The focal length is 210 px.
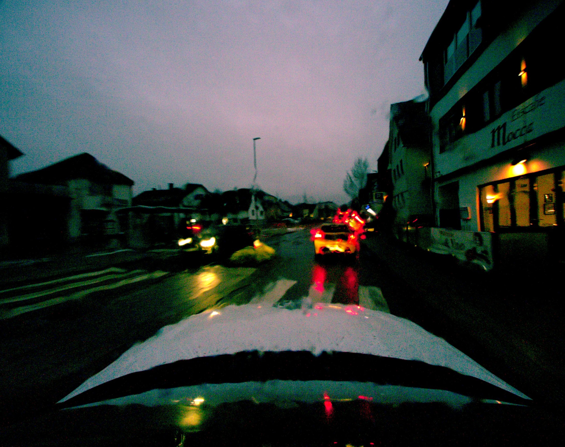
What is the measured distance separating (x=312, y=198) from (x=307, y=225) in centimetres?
1410

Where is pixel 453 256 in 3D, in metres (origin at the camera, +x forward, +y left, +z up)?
(5.97, -4.70, -0.95)

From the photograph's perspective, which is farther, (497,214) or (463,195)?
(463,195)

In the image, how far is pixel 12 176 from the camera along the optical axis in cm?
1582

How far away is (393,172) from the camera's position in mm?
23228

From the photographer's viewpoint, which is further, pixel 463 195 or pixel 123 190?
pixel 123 190

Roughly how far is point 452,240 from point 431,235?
1.23 m

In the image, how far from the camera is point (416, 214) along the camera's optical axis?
1635 centimetres

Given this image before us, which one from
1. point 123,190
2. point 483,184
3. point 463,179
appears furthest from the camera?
point 123,190

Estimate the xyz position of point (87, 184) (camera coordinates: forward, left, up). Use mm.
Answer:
(20442, 19197, 3580)

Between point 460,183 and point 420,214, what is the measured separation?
24.9 feet

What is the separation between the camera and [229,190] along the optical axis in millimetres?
53959

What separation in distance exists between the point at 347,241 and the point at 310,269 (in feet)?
8.09

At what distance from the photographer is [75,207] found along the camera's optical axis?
19.5 m

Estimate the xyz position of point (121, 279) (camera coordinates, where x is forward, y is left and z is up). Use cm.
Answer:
(594, 463, -159)

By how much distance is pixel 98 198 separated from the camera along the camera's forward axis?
2121 centimetres

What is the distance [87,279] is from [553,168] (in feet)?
41.8

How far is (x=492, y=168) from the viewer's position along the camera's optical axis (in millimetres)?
7436

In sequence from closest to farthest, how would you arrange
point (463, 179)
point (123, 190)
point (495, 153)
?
point (495, 153) < point (463, 179) < point (123, 190)

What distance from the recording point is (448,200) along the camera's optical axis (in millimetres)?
11143

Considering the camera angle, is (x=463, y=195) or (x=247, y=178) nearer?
(x=247, y=178)

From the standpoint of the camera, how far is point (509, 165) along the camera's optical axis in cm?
658

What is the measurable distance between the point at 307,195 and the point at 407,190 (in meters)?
26.0
